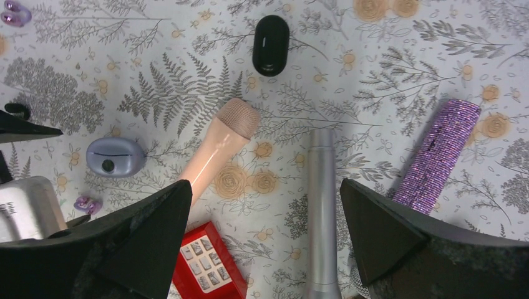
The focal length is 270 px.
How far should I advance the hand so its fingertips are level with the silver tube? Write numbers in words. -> five inches
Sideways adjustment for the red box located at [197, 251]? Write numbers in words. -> left three inches
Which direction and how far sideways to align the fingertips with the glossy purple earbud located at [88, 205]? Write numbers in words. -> left eight inches
